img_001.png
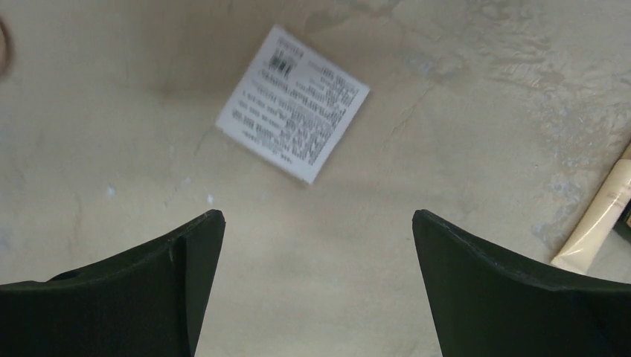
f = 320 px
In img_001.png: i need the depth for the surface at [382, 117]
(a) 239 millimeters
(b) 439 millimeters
(a) 239 millimeters
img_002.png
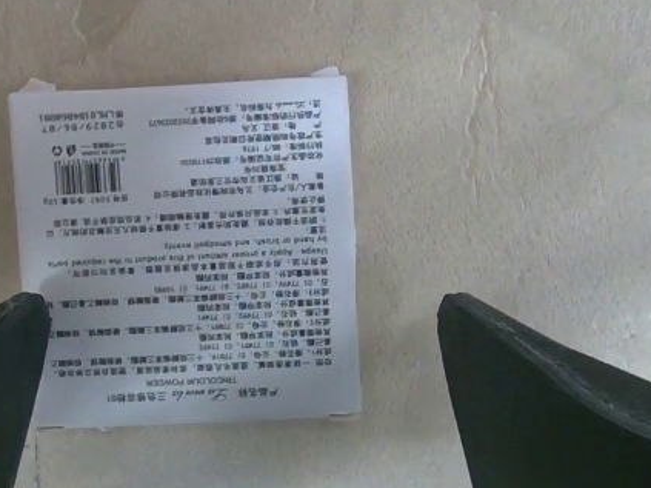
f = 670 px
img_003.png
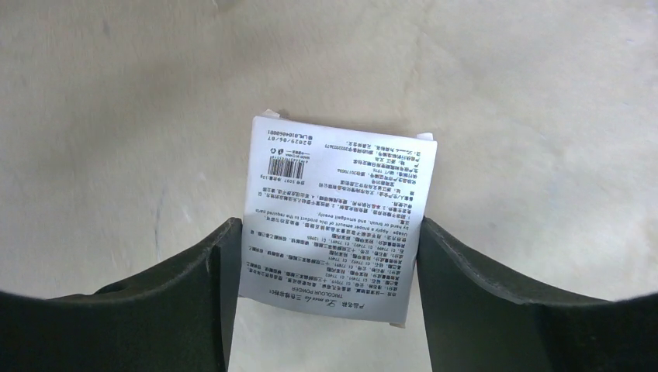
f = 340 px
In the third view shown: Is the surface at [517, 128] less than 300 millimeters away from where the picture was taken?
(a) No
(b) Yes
(b) Yes
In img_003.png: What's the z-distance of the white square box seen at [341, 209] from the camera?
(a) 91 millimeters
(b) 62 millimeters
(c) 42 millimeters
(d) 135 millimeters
(d) 135 millimeters
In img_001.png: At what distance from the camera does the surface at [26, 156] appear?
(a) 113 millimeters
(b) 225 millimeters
(b) 225 millimeters
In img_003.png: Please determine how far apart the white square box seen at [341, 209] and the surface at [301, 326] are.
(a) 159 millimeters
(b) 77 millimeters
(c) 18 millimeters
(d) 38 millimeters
(b) 77 millimeters
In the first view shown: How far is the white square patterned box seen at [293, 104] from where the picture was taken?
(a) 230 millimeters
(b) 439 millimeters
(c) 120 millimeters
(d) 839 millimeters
(a) 230 millimeters
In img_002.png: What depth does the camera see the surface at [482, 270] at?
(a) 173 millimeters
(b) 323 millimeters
(a) 173 millimeters
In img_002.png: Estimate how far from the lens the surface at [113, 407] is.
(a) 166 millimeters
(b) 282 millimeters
(a) 166 millimeters
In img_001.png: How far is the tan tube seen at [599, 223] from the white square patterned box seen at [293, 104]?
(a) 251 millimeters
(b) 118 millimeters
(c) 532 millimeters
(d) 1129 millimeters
(a) 251 millimeters
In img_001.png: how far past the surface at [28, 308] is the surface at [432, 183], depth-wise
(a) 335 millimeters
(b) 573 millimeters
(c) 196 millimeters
(c) 196 millimeters
